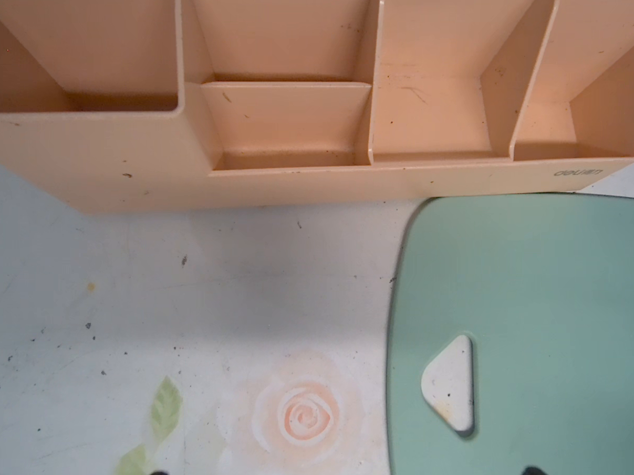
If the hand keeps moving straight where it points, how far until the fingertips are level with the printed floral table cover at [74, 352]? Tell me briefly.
The printed floral table cover: 9.0 centimetres.

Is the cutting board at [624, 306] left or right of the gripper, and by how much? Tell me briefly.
Best guess: 19.1 centimetres to the right.

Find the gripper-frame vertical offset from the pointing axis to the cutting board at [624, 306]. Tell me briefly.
It's 4.6 centimetres down.

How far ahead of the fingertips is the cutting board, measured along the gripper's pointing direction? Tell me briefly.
14.3 centimetres from the fingertips.

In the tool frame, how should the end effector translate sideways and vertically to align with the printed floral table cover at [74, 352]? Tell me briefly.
Shift 15.0 centimetres to the left and 3.9 centimetres down.

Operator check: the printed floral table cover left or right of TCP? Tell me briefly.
Looks like left.

